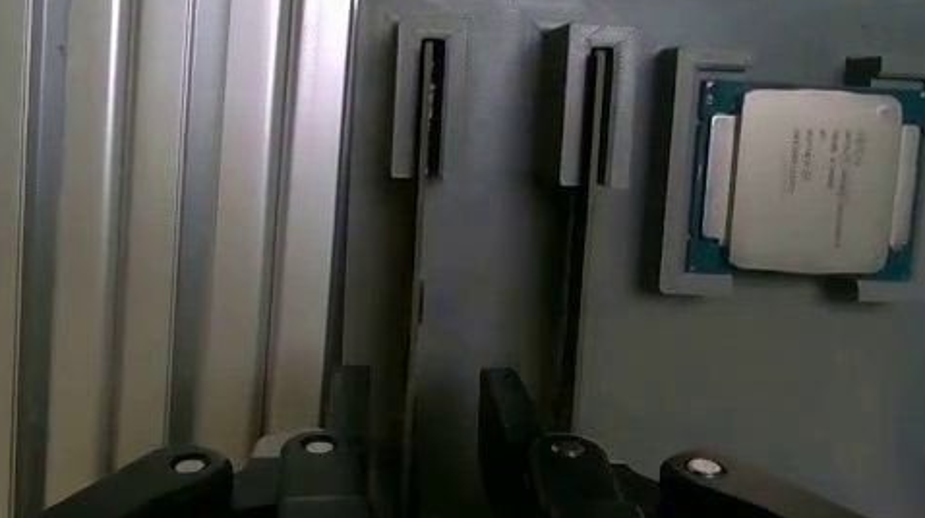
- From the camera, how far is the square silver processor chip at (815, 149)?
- 17.2 centimeters.
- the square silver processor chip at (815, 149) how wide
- I'd say 3.8 centimeters.
